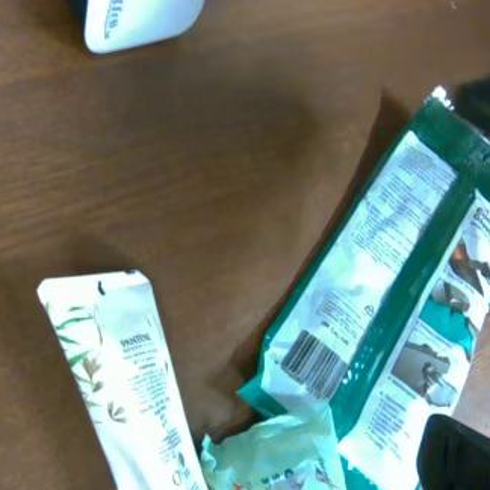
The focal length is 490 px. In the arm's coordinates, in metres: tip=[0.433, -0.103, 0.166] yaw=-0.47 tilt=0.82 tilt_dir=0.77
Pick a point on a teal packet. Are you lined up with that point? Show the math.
Teal packet: at (371, 334)
Going straight down, the gripper lands at: (66, 433)
Gap right in the image ≈ 0.186 m
Gap up in the image ≈ 0.062 m
Image right, in the arm's axes = (cos(yaw), sin(yaw)) = (cos(-0.47), sin(-0.47)) = (0.892, -0.453)
Image up, in the arm's axes = (-sin(yaw), cos(yaw)) = (0.453, 0.892)
Move = gap right × image right + gap up × image up = 0.186 × (0.892, -0.453) + 0.062 × (0.453, 0.892) = (0.194, -0.029) m
New position = tip + move = (0.433, -0.103) + (0.194, -0.029) = (0.627, -0.132) m
Distance to move = √(0.194² + (-0.029)²) = 0.196 m
Lined up (within 0.02 m)? 0.196 ≥ 0.02, so no
